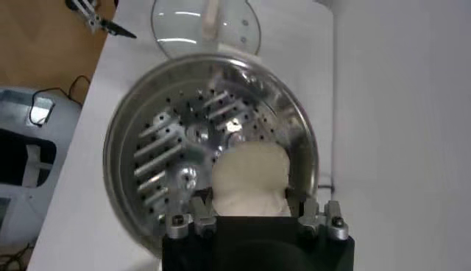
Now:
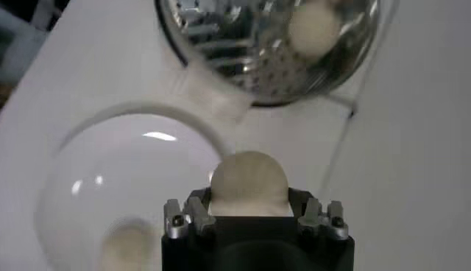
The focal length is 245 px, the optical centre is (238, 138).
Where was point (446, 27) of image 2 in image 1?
[380, 98]
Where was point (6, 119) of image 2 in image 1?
out of view
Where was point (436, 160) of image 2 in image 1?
[420, 239]
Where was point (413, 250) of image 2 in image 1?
out of view
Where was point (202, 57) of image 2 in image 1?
hidden
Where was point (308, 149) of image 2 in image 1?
hidden
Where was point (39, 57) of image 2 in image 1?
[33, 260]
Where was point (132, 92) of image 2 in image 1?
[126, 255]
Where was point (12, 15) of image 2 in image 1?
[5, 183]
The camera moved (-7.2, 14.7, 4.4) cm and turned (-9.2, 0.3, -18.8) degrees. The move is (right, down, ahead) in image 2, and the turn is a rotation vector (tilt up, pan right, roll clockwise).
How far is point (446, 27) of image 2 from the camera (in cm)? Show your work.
Match in image 1: (380, 98)
Lens distortion: small
Without the rotation = (380, 98) rotated by (9.2, -0.3, 18.8) degrees = (394, 107)
Parallax in y = 107 − 27 = 80 px
Pixels from centre = 107 − 138 = -31 px
Depth = (focal length × move down − pixels from centre × move ahead) ÷ parallax = (245 × 14.7 − (-31) × 4.4) ÷ 80 = (3601.5 − (-136.4)) ÷ 80 = 3737.9 ÷ 80 = 46.7 cm
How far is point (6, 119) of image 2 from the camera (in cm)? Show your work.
Match in image 1: out of view, so can't triangulate
Depth by eye ≈ 37.8 cm
